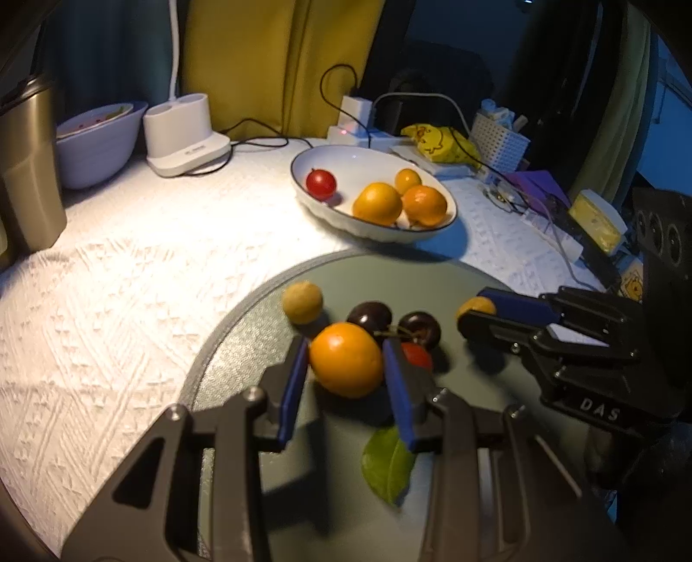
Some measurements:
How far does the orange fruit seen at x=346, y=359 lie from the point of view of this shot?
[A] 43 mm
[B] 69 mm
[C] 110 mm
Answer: [C]
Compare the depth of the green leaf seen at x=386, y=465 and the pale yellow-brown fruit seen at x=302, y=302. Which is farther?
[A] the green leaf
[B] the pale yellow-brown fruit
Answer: [B]
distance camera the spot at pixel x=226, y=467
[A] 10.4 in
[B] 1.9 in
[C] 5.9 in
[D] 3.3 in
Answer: [B]
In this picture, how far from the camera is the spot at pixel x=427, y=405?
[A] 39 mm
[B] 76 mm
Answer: [B]
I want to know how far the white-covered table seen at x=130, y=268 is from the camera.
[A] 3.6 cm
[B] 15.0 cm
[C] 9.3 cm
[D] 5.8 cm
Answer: [B]
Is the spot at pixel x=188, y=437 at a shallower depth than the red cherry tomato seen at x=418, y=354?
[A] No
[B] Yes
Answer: [B]
